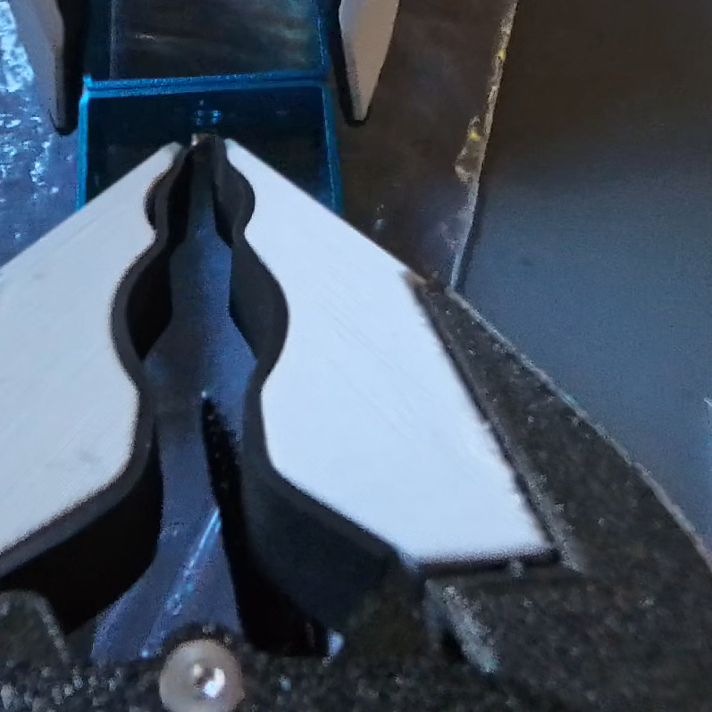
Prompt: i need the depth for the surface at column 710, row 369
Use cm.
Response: 18.3cm.

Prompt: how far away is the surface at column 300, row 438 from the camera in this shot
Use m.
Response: 0.078m.

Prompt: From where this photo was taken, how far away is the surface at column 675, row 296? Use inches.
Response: 7.3in.

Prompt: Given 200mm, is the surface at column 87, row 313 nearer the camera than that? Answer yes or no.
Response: Yes.

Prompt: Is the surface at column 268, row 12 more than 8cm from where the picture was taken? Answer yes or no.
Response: Yes.

